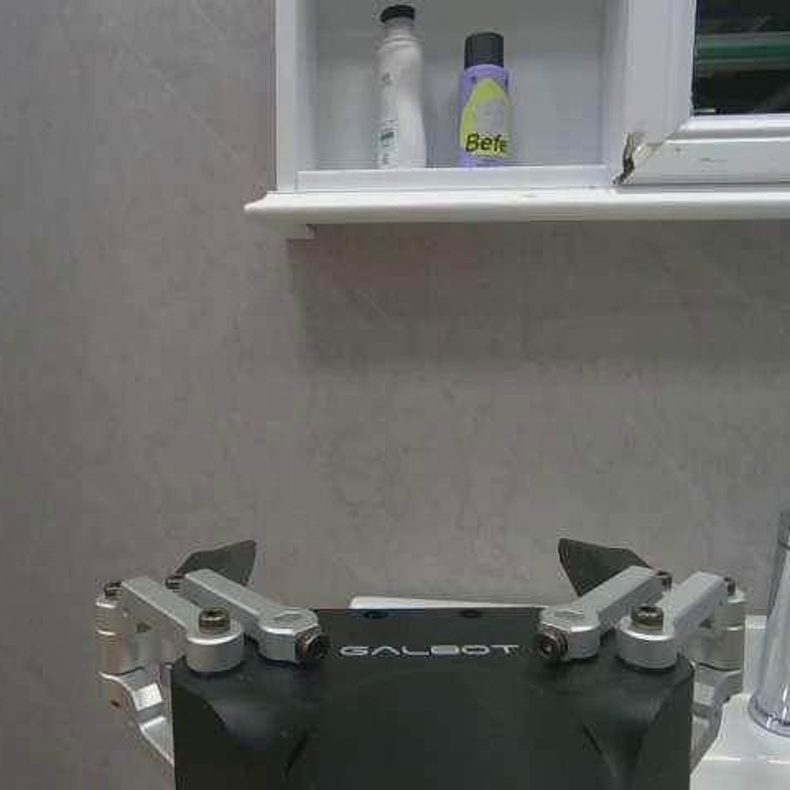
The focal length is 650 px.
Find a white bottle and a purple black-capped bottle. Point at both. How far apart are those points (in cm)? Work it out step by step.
White bottle: at (402, 135), depth ≈ 56.7 cm
Purple black-capped bottle: at (487, 81), depth ≈ 54.8 cm
Difference in the image plane ≈ 8.2 cm
Depth difference = 56.7 − 54.8 = 1.9 cm
Total distance = √(difference in the image plane² + depth difference²) = √(8.2² + 1.9²) = 8.4 cm
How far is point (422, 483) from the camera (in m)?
0.659
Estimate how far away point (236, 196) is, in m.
0.653
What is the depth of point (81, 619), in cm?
73.0
